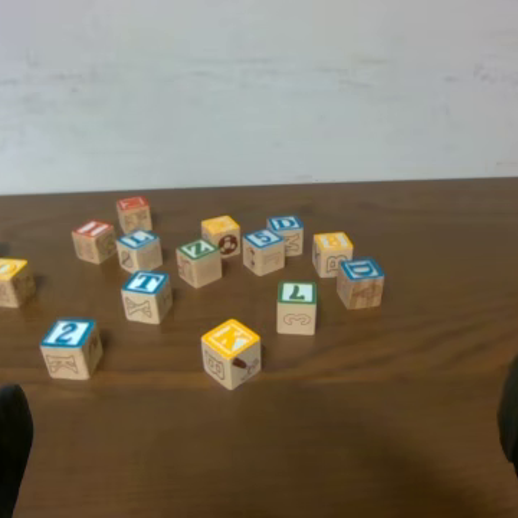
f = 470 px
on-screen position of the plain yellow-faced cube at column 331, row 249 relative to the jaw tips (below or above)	Above.
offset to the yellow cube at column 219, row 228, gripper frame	0.04 meters left, 0.09 meters down, 0.35 meters forward.
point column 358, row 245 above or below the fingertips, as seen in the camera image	Above.
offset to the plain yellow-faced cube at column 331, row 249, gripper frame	0.06 meters right, 0.10 meters down, 0.31 meters forward.
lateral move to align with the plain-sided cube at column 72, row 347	0.13 meters left.
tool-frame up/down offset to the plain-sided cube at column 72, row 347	0.11 meters down.
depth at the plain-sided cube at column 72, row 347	0.31 meters.
